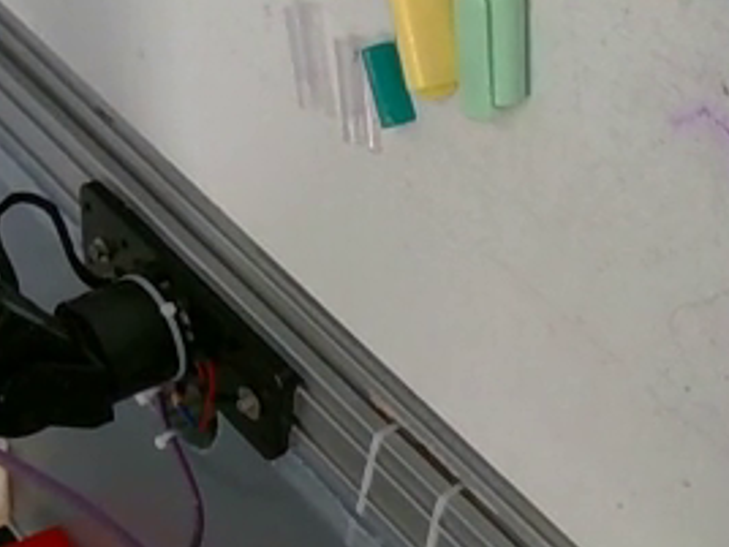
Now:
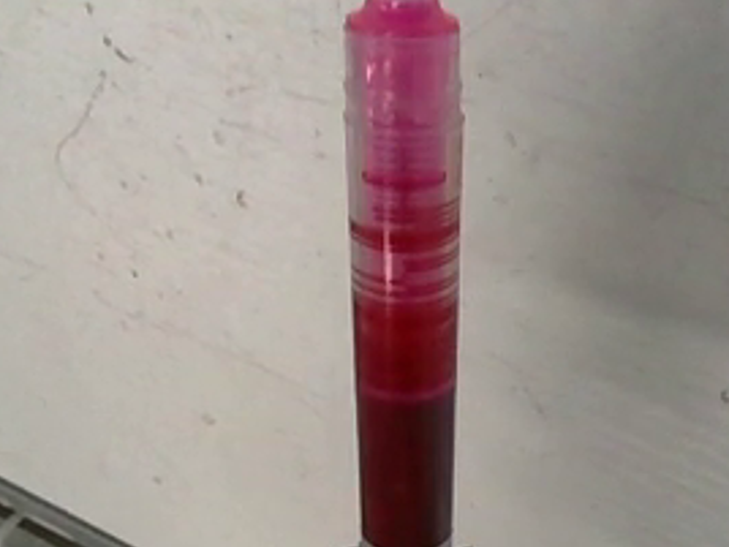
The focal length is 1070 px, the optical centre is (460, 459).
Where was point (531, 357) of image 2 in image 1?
out of view
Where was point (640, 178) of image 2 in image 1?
out of view
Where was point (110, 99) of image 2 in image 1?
out of view
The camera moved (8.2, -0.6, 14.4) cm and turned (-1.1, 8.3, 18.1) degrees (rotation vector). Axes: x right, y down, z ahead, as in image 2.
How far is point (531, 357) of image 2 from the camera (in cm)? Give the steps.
Match in image 1: out of view, so can't triangulate
Depth by eye ≈ 19.0 cm
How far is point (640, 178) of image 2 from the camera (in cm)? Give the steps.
Match in image 1: out of view, so can't triangulate
Depth by eye ≈ 15.8 cm
